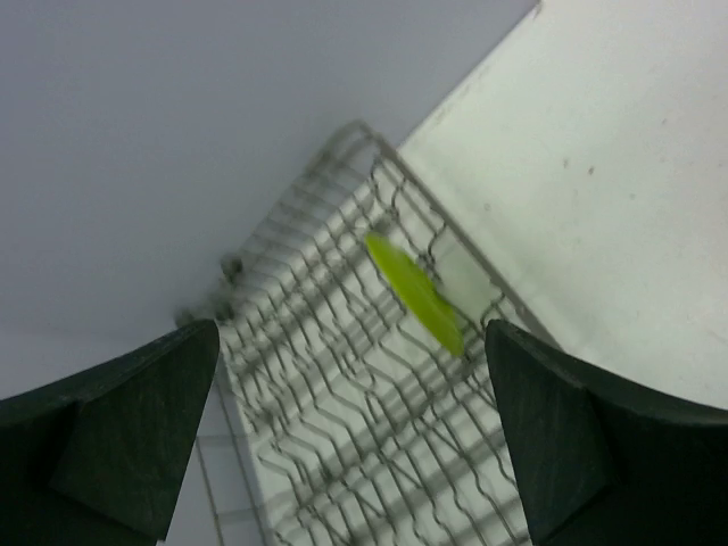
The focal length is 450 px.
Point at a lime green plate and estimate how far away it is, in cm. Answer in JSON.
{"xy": [407, 279], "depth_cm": 36.6}
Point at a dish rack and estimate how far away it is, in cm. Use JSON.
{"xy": [375, 435], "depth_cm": 50.2}
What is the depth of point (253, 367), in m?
0.653
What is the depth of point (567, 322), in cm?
40.8
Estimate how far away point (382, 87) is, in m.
0.502
